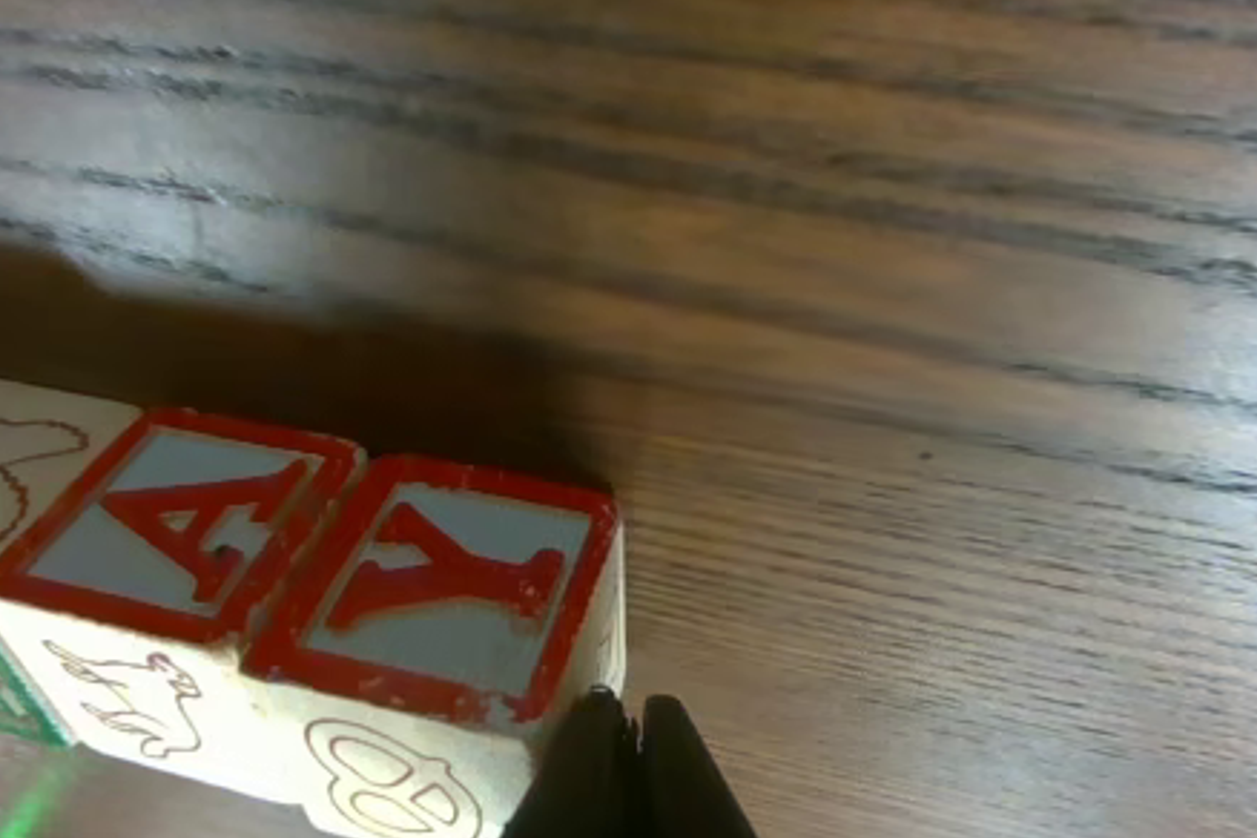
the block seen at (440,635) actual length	4 cm
